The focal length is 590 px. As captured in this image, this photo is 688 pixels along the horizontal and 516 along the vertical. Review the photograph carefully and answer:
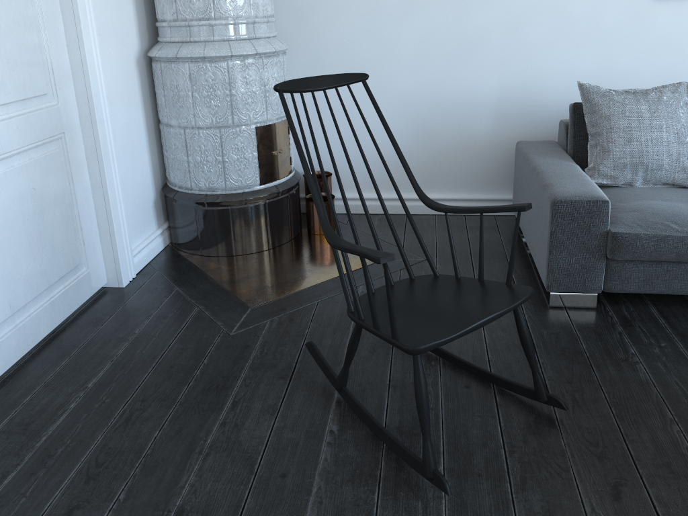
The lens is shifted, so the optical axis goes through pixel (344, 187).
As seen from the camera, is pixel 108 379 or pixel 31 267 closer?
pixel 108 379

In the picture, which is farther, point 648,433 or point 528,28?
point 528,28

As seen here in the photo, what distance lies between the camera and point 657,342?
2.18 metres

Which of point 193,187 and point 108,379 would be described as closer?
point 108,379

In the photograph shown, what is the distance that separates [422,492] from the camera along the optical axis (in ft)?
5.12

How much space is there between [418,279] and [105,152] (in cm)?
152

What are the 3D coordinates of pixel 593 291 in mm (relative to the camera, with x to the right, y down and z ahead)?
(1012, 423, 2398)

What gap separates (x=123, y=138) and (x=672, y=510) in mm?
2541

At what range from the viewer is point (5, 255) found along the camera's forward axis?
2.12 metres

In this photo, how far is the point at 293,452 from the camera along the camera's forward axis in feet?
5.63

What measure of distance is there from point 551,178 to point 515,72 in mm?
959

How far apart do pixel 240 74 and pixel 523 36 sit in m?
1.55

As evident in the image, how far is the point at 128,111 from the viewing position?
2.88 metres

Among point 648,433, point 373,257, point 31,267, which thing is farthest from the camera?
point 31,267

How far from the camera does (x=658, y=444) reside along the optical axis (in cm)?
169

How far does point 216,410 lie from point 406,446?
2.04 ft

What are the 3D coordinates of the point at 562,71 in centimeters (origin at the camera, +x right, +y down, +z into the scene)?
(120, -64, 326)

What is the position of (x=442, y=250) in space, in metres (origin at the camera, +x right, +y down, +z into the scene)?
(0.51, 0.33, 3.07)

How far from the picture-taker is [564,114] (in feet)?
10.9

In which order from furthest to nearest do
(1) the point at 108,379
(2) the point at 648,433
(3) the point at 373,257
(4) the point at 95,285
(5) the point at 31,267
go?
(4) the point at 95,285
(5) the point at 31,267
(1) the point at 108,379
(2) the point at 648,433
(3) the point at 373,257

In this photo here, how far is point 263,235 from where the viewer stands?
312cm

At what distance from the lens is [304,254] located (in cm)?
308

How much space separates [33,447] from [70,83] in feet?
4.72
